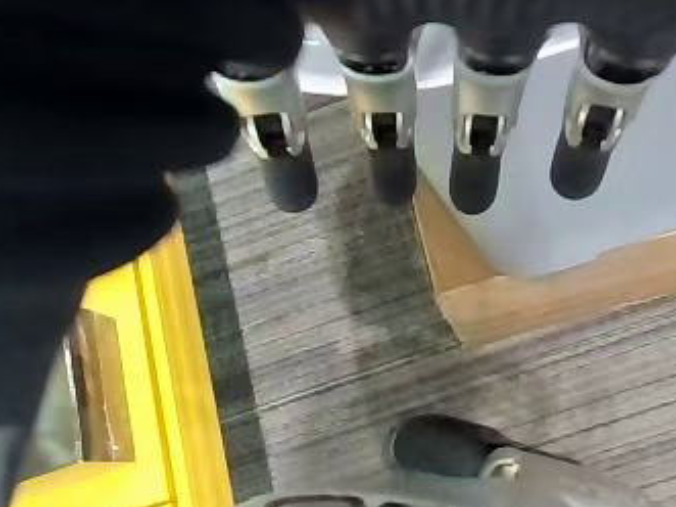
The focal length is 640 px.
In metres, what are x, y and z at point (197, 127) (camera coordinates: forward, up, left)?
(0.086, 0.016, 0.018)

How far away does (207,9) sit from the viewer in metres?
0.069

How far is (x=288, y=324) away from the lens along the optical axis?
2.358ft

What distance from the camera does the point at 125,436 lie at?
414 mm

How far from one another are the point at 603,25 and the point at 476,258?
0.413 metres

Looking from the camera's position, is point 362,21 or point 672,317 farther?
point 672,317

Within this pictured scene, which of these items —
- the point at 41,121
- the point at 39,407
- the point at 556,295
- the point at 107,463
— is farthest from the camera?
the point at 556,295

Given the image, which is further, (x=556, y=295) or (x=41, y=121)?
(x=556, y=295)

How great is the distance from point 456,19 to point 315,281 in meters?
0.635

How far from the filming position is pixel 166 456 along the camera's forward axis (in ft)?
1.367

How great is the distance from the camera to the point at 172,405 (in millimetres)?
430

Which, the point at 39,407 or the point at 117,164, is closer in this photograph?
the point at 117,164

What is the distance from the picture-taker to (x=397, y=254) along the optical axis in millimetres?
714

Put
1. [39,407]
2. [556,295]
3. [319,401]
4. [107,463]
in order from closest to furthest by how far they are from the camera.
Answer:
1. [39,407]
2. [107,463]
3. [556,295]
4. [319,401]

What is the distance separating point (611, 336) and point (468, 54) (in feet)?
1.838

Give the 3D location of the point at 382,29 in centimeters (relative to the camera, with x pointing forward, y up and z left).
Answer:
(13.2, 4.5, -0.9)

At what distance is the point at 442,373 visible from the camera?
2.177 ft

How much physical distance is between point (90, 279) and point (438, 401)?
593 mm

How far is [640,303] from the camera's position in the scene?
63.3 centimetres

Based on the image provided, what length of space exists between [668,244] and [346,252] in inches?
13.92

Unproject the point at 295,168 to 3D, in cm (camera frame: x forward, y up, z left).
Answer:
(19.5, 2.5, 1.2)

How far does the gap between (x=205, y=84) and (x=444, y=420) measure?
0.589 meters

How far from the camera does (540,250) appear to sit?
443 millimetres
